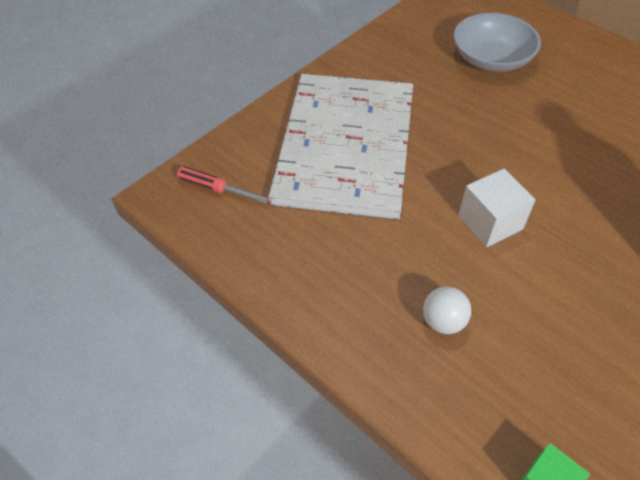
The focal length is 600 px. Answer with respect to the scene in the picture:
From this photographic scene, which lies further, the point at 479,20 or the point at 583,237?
the point at 479,20

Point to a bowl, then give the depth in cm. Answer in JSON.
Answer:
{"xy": [496, 41], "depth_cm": 75.5}

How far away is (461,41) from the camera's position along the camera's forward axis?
742 mm

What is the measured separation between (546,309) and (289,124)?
326 millimetres

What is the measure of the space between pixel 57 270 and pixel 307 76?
3.654 ft

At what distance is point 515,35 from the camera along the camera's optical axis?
0.749m

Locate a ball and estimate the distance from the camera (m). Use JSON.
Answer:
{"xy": [447, 310], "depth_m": 0.492}

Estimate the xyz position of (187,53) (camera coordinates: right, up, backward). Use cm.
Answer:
(-45.9, 64.6, -208.7)

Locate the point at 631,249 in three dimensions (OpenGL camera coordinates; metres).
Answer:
(0.295, -0.009, -0.571)

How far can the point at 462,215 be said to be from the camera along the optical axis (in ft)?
1.935

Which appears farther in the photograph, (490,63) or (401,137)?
(490,63)

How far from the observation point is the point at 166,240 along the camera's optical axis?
22.98 inches

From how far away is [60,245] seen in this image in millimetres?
1607

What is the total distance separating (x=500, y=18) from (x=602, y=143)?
8.40 inches

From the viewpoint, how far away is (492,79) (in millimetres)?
719

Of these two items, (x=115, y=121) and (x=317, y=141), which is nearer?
(x=317, y=141)

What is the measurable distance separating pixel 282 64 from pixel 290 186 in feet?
5.052

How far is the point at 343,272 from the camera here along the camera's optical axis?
559 millimetres

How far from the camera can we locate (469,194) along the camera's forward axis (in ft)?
1.847
